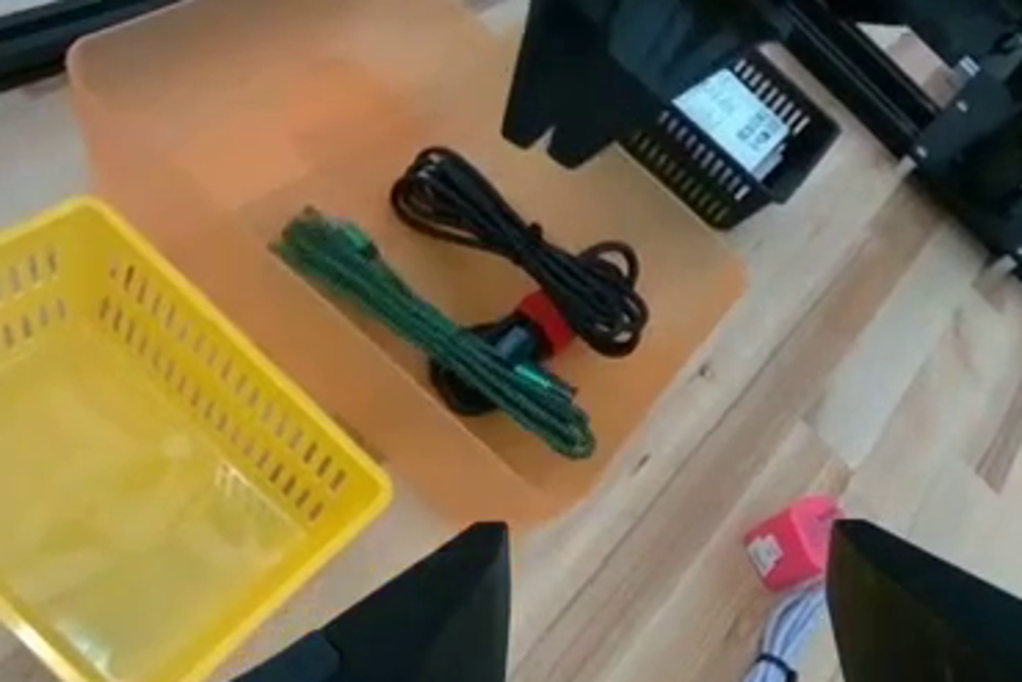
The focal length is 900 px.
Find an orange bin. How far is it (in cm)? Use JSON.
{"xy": [269, 95], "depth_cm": 43.5}
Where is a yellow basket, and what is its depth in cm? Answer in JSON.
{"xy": [34, 396], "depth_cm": 32.2}
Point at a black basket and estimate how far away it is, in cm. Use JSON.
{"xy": [711, 180], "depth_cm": 52.7}
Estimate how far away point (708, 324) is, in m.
0.443
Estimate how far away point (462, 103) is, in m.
0.473
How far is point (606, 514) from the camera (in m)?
0.417
